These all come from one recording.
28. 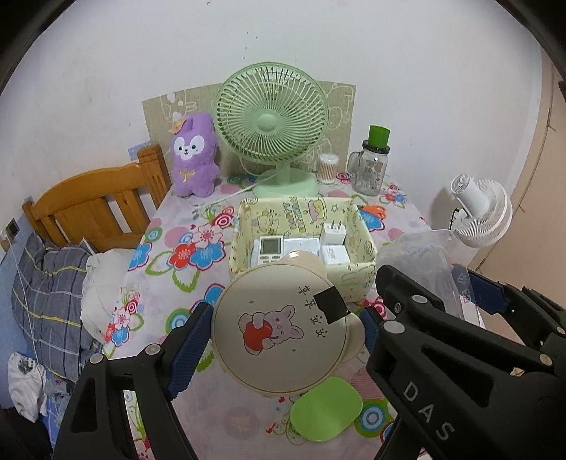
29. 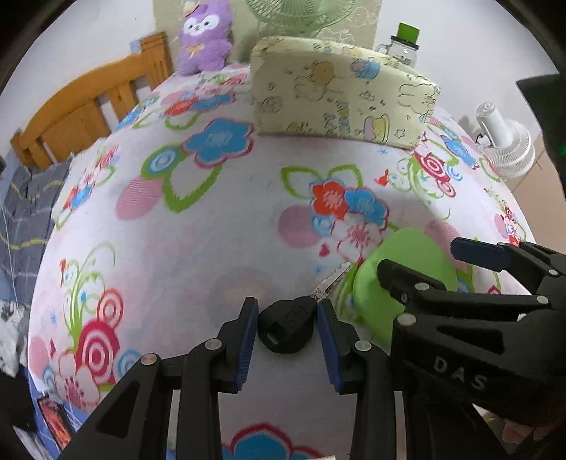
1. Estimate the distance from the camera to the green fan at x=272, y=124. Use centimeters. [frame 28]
roughly 33.5 centimetres
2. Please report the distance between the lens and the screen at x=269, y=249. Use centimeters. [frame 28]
roughly 37.6 centimetres
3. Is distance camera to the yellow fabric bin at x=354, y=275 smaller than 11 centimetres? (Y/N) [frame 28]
N
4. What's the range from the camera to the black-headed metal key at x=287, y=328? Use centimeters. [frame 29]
roughly 11.2 centimetres
